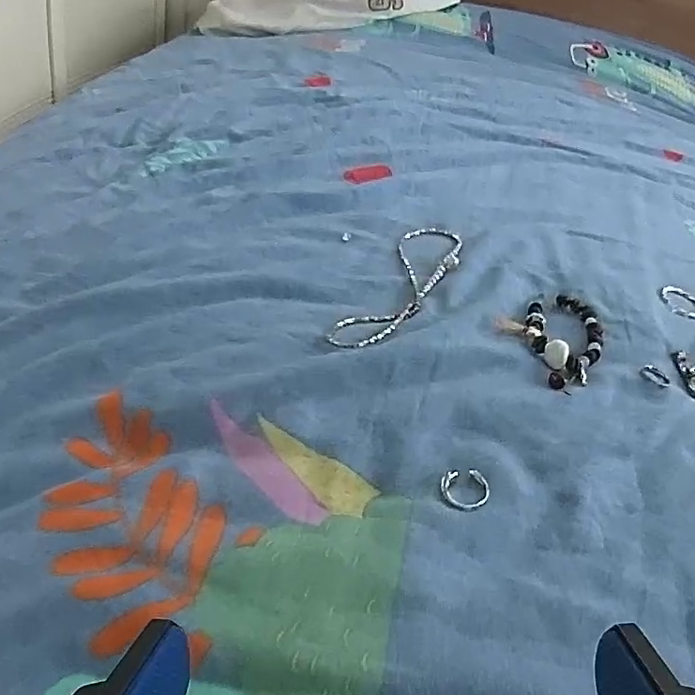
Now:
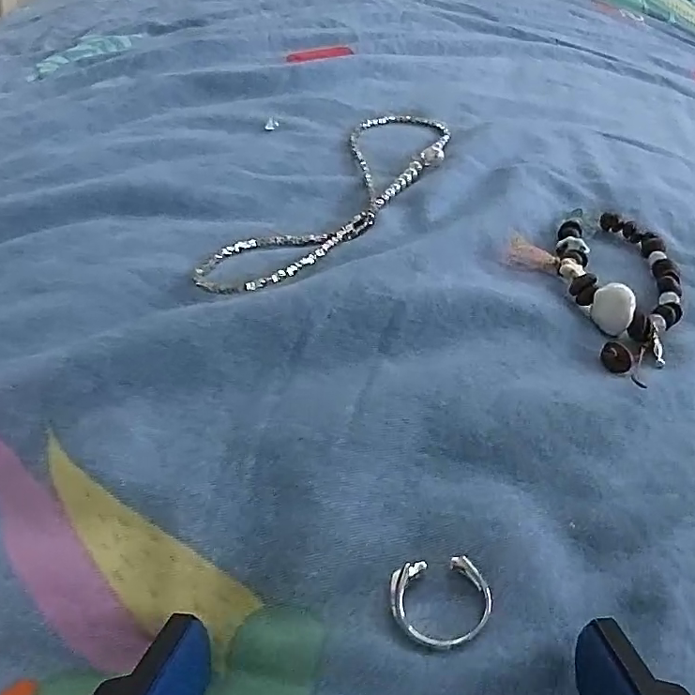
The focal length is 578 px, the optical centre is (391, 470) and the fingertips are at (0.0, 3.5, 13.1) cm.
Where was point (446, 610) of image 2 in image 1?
[468, 492]
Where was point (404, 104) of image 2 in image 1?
[430, 218]
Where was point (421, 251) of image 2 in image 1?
[448, 326]
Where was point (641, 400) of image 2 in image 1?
[569, 402]
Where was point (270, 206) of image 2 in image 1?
[357, 296]
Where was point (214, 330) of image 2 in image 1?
[346, 366]
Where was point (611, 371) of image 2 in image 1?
[552, 388]
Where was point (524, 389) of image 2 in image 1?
[502, 396]
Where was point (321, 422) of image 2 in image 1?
[404, 411]
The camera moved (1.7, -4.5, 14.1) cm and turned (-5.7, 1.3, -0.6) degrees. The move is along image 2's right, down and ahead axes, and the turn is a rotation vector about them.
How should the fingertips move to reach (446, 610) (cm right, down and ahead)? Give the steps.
Same point in image 1: (468, 492)
Lens distortion: small
Corrected for the turn = (468, 492) rotated by (5.7, -1.3, 0.6) degrees = (455, 435)
Disparity in y = 435 − 610 = -175 px
Pixels from centre = 435 − 470 = -35 px
Depth = (focal length × move down − pixels from centre × move ahead) / disparity = (578 × (-4.5) − (-35) × 14.1) / (-175) = (-2601 − (-493.5)) / (-175) = -2107.5 / (-175) = 12.0 cm
Right of the camera = (x − centre x) × depth / focal length = (446 − 391) × 12.0 / 578 = 1.1 cm
Down from the camera = (y − centre y) × depth / focal length = (610 − 470) × 12.0 / 578 = 2.9 cm
From the fingertips = (right, down, depth) − fingertips = (1.1, 2.9, 12.0) − (0.0, 3.5, 13.1) = (1.1, -0.6, -1.1) cm
Between the fingers? yes
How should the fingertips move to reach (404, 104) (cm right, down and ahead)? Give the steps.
Same point in image 1: (430, 218)
Lens distortion: too large to triangulate
Depth ≈ 25.7 cm
Right of the camera ≈ 0.7 cm
Down from the camera ≈ -19.0 cm
From the fingertips = (right, down, depth) − fingertips = (0.7, -19.0, 25.7) − (0.0, 3.5, 13.1) = (0.7, -22.5, 12.6) cm
Between the fingers? no
